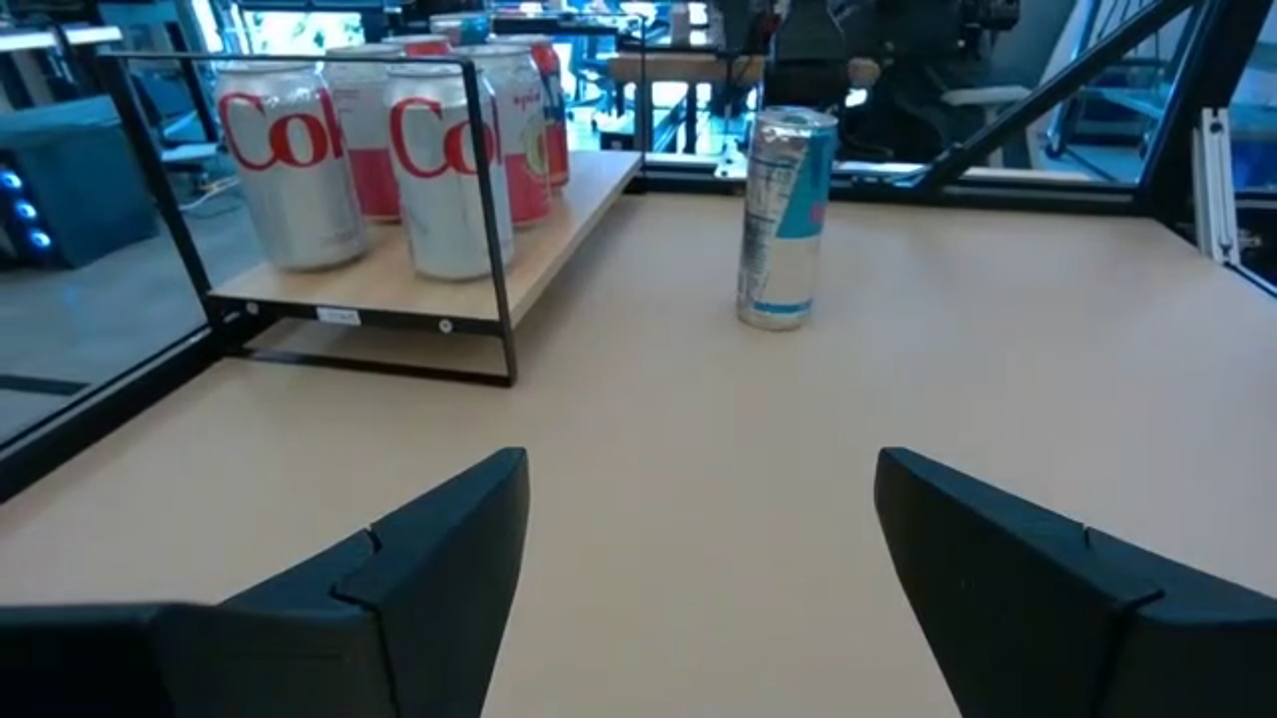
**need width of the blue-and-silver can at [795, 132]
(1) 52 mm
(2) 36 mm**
1

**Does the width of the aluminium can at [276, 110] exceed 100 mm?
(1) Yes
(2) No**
2

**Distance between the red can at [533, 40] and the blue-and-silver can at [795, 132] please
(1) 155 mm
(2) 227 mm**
2

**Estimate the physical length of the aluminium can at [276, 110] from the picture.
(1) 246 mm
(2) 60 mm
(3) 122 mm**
3

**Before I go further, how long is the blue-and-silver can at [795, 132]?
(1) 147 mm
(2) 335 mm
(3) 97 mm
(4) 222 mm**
1

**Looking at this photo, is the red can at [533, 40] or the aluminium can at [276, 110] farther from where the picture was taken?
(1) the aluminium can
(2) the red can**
2

